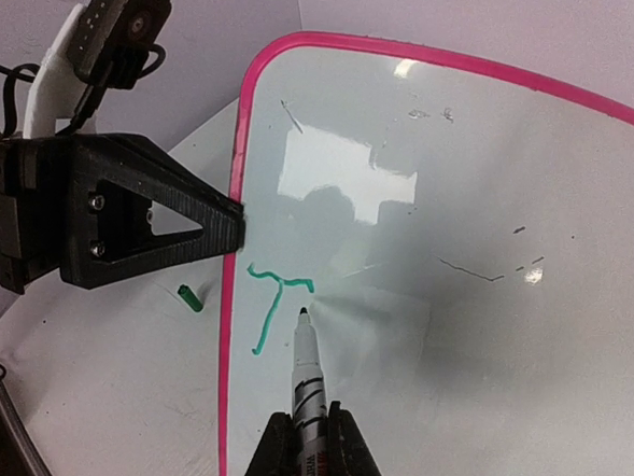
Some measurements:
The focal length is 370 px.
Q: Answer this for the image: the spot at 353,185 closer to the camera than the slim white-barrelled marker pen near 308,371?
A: No.
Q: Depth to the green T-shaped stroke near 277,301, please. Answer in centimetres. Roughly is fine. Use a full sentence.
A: Relative to the camera, the green T-shaped stroke near 277,301 sits at a depth of 16 centimetres.
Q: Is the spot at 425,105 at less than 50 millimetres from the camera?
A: No.
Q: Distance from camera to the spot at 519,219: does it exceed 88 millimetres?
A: Yes.
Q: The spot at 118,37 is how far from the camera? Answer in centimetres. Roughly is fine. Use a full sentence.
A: The spot at 118,37 appears at a camera distance of 13 centimetres.
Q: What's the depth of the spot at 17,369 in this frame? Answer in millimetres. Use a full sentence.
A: The spot at 17,369 has a depth from the camera of 336 millimetres.
